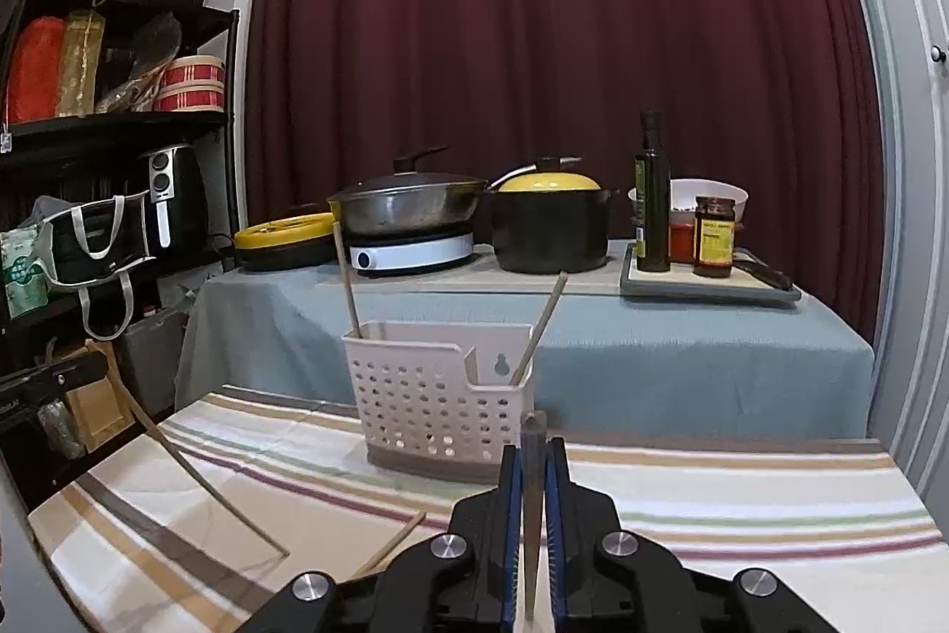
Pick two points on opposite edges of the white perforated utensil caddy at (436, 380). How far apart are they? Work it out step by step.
Real size ≈ 15.2 cm
Edges: (435, 473), (438, 324)
Size in pixels = √((438 − 435)² + (473 − 324)²) = 149 px
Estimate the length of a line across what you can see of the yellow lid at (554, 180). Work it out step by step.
Real size ≈ 15.7 cm
Edges: (505, 182), (594, 180)
Size in pixels = √((594 − 505)² + (182 − 180)²) = 89 px
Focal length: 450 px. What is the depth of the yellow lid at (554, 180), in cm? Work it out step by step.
Depth = focal length × real size ÷ size in pixels = 450 × 15.7 ÷ 89 = 79.4 cm
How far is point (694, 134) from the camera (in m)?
0.93
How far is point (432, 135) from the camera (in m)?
1.11
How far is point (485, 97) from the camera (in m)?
1.02
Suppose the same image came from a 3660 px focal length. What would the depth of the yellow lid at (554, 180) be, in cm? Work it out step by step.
Depth = focal length × real size ÷ size in pixels = 3660 × 15.7 ÷ 89 = 645.6 cm
